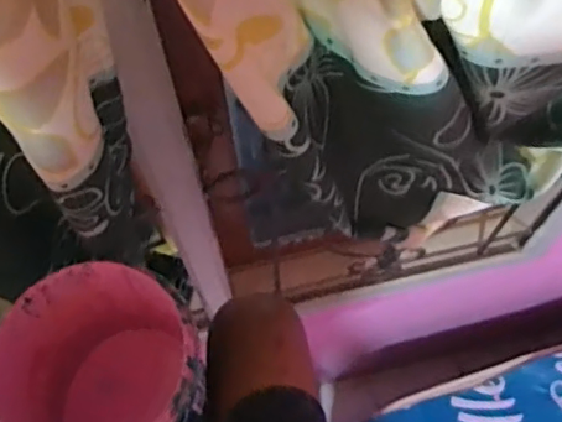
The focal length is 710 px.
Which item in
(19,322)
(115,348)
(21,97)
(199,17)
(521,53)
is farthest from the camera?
(115,348)

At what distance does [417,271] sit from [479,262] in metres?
0.155

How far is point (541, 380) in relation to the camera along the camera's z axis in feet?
5.638

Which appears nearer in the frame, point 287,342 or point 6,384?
point 6,384

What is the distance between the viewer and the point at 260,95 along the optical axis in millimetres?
393

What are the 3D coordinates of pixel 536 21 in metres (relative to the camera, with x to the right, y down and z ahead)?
(0.142, -0.105, 0.401)

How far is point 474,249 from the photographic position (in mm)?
1470

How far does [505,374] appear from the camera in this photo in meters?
1.736

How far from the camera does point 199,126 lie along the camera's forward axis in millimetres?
917

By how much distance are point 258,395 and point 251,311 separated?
0.105 metres

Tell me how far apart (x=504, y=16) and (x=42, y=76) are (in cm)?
25.2

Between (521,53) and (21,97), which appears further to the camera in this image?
(521,53)

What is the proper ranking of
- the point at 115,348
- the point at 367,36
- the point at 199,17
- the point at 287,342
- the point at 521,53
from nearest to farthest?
the point at 199,17
the point at 367,36
the point at 521,53
the point at 287,342
the point at 115,348

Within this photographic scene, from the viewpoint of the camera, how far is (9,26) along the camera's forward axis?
29.4 cm

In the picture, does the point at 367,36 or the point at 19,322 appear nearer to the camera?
the point at 367,36

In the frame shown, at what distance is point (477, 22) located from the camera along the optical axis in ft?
1.363

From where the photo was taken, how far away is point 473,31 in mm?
422

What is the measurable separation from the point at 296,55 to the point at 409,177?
0.997 ft

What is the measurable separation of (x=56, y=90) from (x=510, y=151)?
474 millimetres

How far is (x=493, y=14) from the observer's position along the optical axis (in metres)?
0.406

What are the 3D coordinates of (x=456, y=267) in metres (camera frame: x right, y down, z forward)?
(0.365, 0.119, 1.502)

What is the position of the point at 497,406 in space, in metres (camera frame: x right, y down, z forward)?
(0.510, 0.463, 1.707)

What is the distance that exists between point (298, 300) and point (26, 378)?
90.3 centimetres
